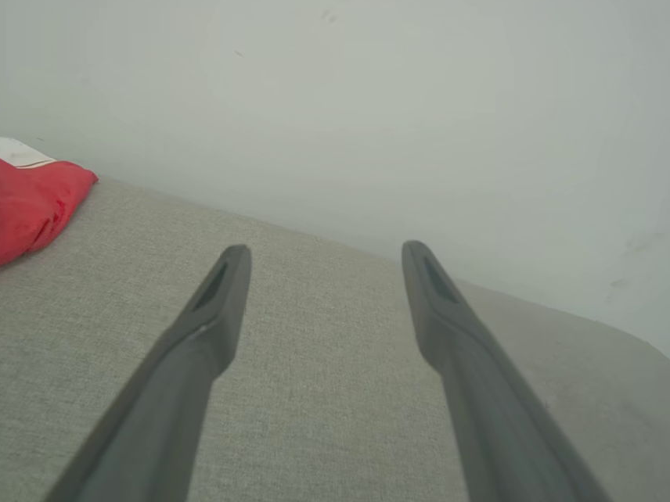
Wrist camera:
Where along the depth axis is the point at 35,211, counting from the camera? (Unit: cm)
Roughly 30.7 cm
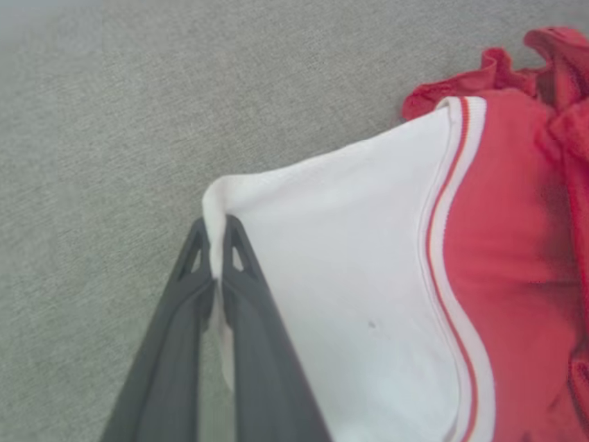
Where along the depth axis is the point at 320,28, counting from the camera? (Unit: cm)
Roughly 21.4 cm
